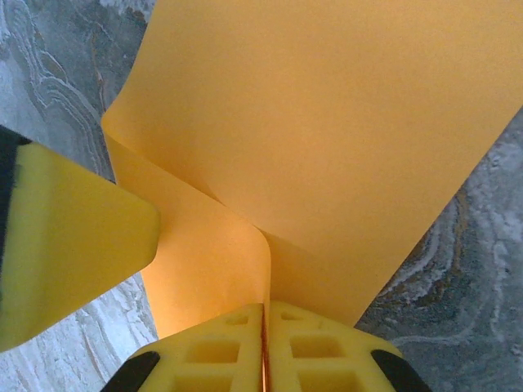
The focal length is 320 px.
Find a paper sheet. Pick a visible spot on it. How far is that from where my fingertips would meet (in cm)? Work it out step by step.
Where the fingertips would meet: pixel (266, 317), depth ≈ 9.3 cm
Paper sheet: pixel (333, 120), depth ≈ 8.0 cm
Ahead = object depth - fingertip depth = 8.0 - 9.3 = -1.3 cm
Right of the fingertips ≈ 1.7 cm
Down from the fingertips ≈ -5.4 cm
Distance = √(ahead² + right² + down²) = √((-1.3)² + 1.7² + (-5.4)²) = 5.8 cm
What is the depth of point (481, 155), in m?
0.069
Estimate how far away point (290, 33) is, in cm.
8.2
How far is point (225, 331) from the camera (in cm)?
7.3
